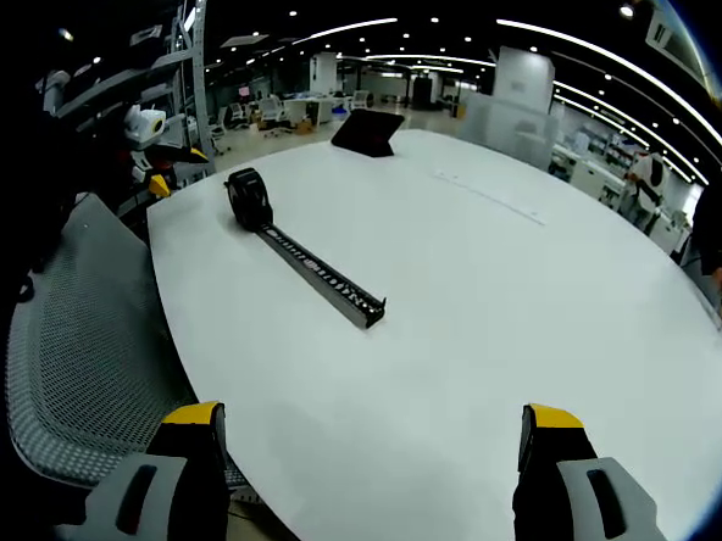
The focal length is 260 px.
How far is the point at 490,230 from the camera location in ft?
1.140

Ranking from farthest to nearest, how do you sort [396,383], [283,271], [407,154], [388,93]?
[388,93], [407,154], [283,271], [396,383]

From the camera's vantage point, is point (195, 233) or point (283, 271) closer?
point (283, 271)

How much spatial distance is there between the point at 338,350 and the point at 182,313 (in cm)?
18.0

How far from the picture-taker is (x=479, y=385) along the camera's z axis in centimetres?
18.0

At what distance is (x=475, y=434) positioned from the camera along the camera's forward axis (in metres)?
0.150

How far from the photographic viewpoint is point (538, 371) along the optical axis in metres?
0.183

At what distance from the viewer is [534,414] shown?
8.1 cm

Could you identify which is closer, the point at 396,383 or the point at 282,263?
the point at 396,383

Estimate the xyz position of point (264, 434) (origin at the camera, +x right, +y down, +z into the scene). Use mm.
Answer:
(-73, 119, 152)

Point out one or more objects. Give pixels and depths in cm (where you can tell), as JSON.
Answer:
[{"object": "mesh chair seat", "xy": [78, 360]}, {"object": "blade", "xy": [323, 275], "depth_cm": 27.3}]

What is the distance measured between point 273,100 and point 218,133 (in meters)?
1.238

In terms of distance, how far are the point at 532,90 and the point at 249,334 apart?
4.790m

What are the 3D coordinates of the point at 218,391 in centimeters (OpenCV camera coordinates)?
(-11.9, 9.9, 17.4)

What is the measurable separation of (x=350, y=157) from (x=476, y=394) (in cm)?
55.7

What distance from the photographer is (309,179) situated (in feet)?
1.565

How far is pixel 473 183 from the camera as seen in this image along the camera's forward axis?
1.577ft

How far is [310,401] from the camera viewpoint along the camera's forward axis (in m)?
0.175
